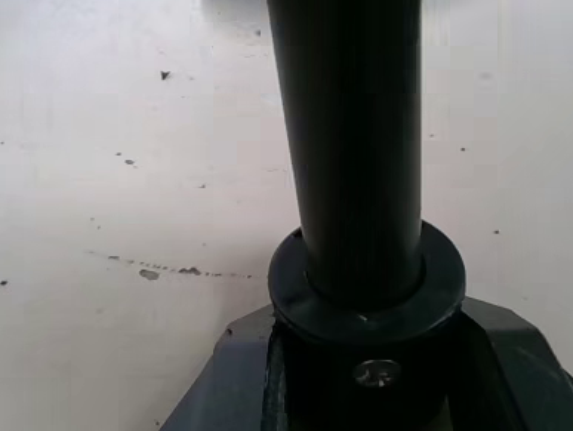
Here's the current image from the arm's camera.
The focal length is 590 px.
1. From where this photo was taken, how far away is the spot at pixel [280, 322]?
A) 5.3 cm B) 8.0 cm
B)
2. Is the camera more than 17 cm away from the spot at pixel [367, 384]?
A) Yes B) No
B)
3. How far back from the lens is the spot at pixel [280, 368]?
A) 43.2 cm B) 13.5 cm C) 7.6 cm D) 24.2 cm
C)
